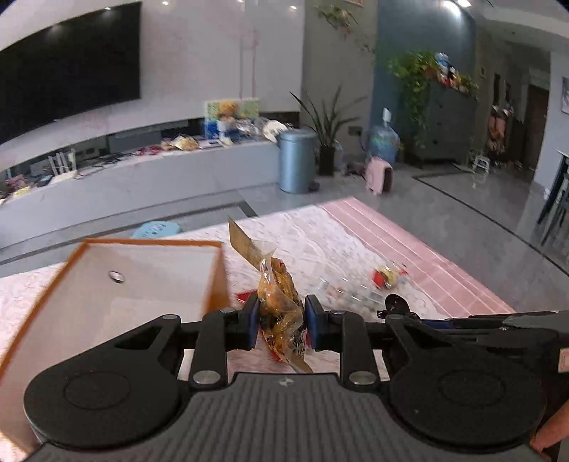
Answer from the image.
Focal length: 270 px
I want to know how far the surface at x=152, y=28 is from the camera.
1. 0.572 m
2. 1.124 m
2
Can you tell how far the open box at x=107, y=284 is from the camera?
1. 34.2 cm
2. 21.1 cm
1
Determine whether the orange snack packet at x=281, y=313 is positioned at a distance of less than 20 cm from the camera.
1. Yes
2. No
1
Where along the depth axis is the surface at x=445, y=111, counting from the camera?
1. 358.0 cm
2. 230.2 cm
2
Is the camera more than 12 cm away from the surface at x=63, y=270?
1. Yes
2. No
1
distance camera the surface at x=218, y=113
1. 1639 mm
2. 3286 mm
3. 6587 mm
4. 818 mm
1
